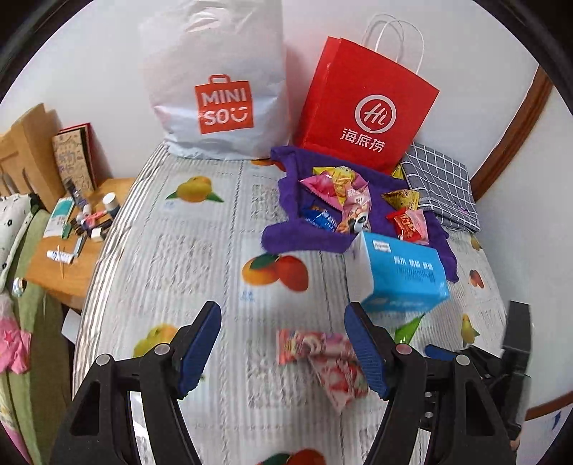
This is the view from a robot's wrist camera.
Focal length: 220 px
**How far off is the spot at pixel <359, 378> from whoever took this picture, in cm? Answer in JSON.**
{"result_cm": 19.5}

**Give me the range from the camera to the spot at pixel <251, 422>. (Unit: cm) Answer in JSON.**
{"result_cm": 16.4}

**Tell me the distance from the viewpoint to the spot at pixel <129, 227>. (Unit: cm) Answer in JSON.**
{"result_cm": 25.2}

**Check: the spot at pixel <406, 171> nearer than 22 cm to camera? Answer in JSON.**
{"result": false}

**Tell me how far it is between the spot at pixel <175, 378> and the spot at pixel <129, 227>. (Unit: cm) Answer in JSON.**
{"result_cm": 27.0}

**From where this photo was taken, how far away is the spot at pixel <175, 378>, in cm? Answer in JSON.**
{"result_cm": 6.1}

